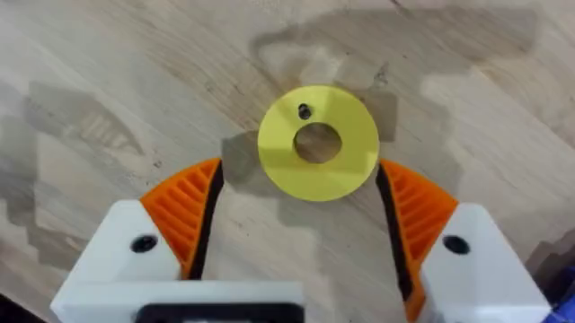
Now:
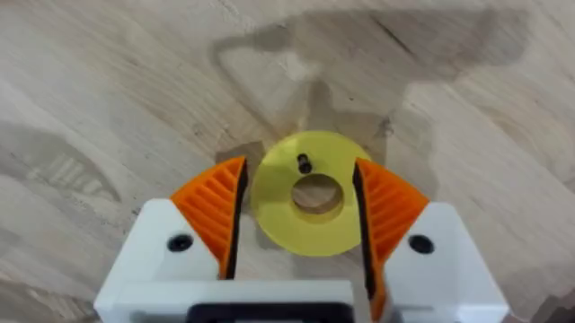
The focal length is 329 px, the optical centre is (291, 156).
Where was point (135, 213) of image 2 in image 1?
[156, 166]
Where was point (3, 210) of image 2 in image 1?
[43, 164]
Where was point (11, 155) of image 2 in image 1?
[49, 114]
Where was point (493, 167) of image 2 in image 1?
[483, 115]
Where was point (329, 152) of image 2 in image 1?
[327, 102]
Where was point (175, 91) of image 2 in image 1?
[189, 51]
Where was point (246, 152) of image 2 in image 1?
[253, 106]
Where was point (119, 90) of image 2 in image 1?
[141, 52]
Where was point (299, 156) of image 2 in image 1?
[300, 105]
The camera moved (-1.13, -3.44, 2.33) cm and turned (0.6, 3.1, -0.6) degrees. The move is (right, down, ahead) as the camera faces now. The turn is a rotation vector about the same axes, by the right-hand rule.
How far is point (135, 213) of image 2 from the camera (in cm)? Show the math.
Match in image 1: (156, 166)
Lens distortion: small
With the camera's turn undone = (156, 166) rotated by (-0.6, -3.1, 0.6) degrees = (135, 168)
Parallax in y = 168 - 213 = -45 px
Pixels from centre = 168 - 156 = 12 px
Depth = (focal length * move down - pixels from centre * move ahead) / parallax = (329 * (-3.44) - 12 * 2.33) / (-45) = (-1131.76 - 27.96) / (-45) = -1159.72 / (-45) = 25.8 cm
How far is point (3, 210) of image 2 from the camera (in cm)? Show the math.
Match in image 1: (43, 164)
Lens distortion: small
With the camera's turn undone = (43, 164) rotated by (-0.6, -3.1, 0.6) degrees = (14, 165)
Parallax in y = 165 - 210 = -45 px
Pixels from centre = 165 - 156 = 9 px
Depth = (focal length * move down - pixels from centre * move ahead) / parallax = (329 * (-3.44) - 9 * 2.33) / (-45) = (-1131.76 - 20.97) / (-45) = -1152.73 / (-45) = 25.6 cm
